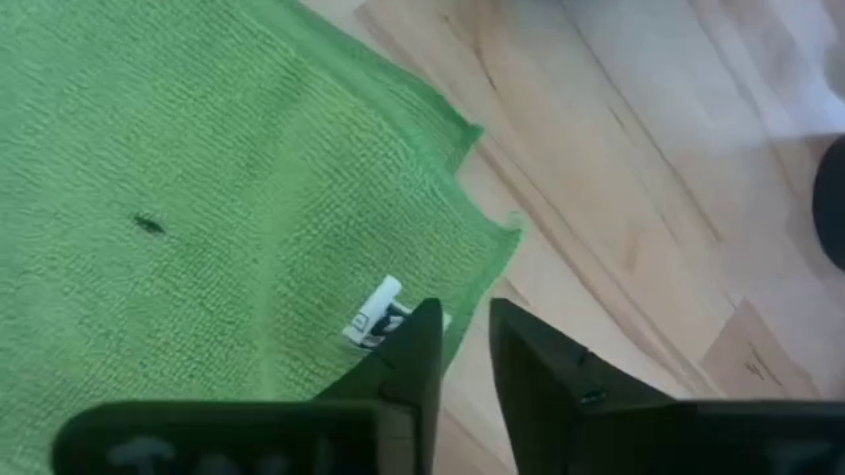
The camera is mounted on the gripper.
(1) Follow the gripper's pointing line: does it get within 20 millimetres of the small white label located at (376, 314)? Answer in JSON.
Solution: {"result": false}
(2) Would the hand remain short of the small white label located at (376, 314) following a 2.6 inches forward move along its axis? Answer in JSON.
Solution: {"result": false}
